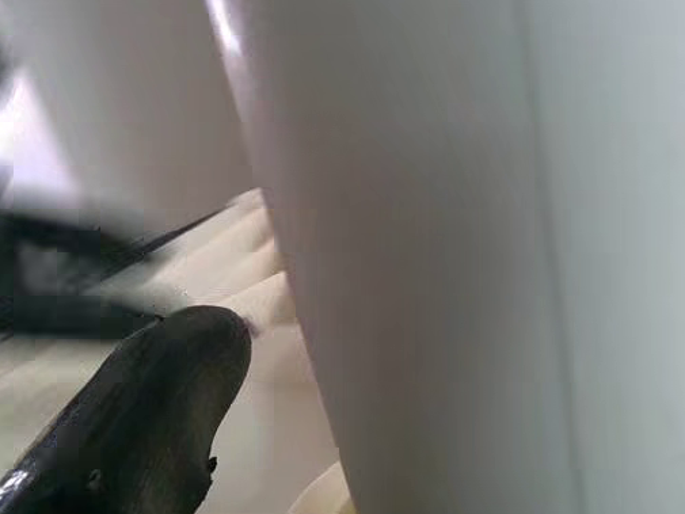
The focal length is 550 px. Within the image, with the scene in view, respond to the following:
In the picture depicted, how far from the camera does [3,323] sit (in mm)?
189

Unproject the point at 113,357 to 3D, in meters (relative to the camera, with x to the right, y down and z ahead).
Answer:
(-0.030, 0.013, 0.073)

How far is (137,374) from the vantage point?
0.070 metres

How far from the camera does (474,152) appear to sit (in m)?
0.053

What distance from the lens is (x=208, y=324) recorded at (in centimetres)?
8.6

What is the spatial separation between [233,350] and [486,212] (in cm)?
5.3

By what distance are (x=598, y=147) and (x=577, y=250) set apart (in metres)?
0.010

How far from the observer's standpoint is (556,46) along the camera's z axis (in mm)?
50

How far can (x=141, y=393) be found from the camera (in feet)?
0.224

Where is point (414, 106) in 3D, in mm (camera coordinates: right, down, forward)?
(7, -14, 52)

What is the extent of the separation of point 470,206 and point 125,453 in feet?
0.154

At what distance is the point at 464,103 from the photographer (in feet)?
0.169

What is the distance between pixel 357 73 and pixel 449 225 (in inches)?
0.67

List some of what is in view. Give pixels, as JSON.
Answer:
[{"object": "leg", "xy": [468, 288]}]

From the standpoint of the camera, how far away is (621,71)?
51 mm
